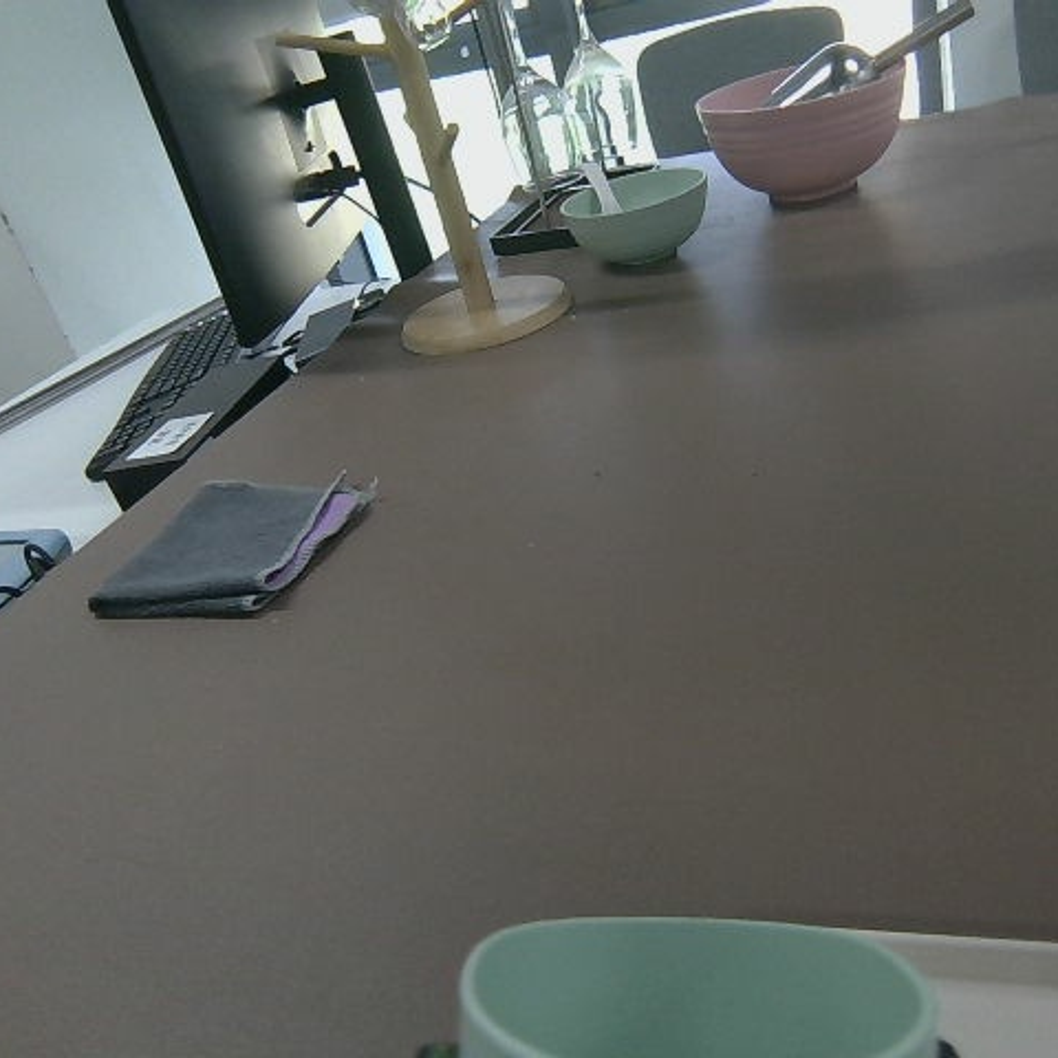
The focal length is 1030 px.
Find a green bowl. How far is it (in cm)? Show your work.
Location: (642, 241)
Opposite edges: (572, 231), (704, 205)
Apparent size = sqrt((704 - 572)**2 + (231 - 205)**2) = 135 px
True size ~ 11.7 cm
Distance = focal length * true size / apparent size = 1030 * 11.7 / 135 = 89.3 cm
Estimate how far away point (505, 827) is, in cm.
37.3
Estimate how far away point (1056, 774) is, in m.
0.338
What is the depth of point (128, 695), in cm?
50.6
